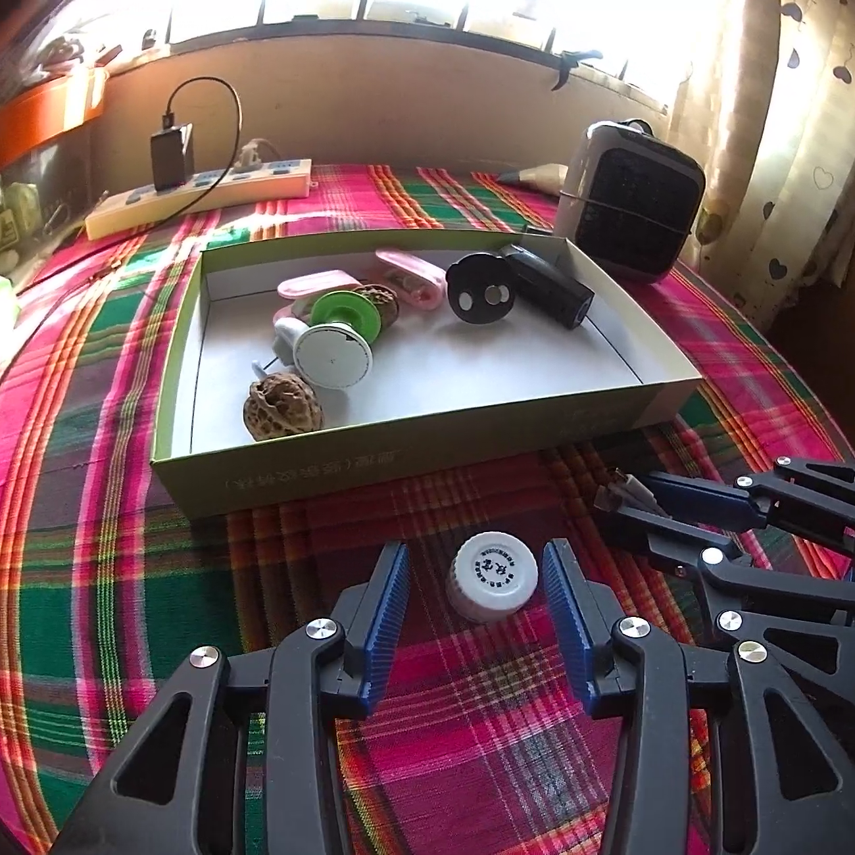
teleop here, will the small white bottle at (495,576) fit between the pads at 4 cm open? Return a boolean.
True
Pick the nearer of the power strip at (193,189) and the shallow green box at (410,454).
shallow green box
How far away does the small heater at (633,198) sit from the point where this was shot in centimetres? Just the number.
26.0
